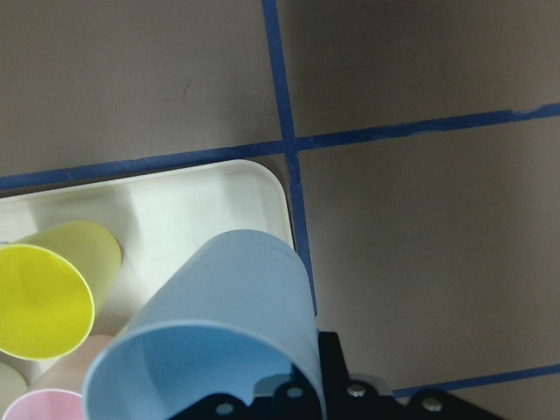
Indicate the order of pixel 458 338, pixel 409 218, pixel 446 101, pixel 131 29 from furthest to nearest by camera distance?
1. pixel 458 338
2. pixel 409 218
3. pixel 446 101
4. pixel 131 29

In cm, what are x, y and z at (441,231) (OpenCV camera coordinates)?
(13.2, 1.6, 33.7)

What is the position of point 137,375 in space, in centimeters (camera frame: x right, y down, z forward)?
(-5.7, 6.5, 16.0)

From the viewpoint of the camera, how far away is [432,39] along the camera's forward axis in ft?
0.977

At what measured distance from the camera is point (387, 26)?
0.294 metres

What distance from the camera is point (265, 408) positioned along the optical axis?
0.113 meters

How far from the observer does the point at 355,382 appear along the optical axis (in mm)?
116

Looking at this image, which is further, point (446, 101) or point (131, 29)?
point (446, 101)

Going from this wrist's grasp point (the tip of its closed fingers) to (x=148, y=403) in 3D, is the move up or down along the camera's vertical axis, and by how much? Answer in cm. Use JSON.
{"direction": "down", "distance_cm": 1.9}

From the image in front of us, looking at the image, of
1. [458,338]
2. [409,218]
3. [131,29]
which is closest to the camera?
[131,29]

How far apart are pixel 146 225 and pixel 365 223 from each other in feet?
0.573

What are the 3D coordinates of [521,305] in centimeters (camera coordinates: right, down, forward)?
(21.2, 8.4, 35.9)

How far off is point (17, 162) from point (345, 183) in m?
0.249

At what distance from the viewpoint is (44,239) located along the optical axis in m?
0.247

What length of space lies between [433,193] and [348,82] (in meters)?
0.112

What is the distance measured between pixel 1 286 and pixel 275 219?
0.619ft

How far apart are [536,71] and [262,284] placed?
28.8 centimetres

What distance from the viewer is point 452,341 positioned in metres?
0.364

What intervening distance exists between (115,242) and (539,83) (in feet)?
1.144

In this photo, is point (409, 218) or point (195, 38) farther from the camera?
point (409, 218)

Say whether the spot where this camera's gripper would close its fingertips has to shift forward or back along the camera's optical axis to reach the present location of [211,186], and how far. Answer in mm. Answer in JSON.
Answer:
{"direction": "forward", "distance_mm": 153}

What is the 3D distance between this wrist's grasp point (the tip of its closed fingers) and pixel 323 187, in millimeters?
180

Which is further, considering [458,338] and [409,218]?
[458,338]

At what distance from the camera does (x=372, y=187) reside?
32.4cm

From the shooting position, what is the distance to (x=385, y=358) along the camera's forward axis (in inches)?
14.37

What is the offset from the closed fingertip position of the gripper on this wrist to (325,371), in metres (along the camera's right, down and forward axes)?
(0.001, -0.007, -0.033)

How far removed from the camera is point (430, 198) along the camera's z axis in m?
0.329
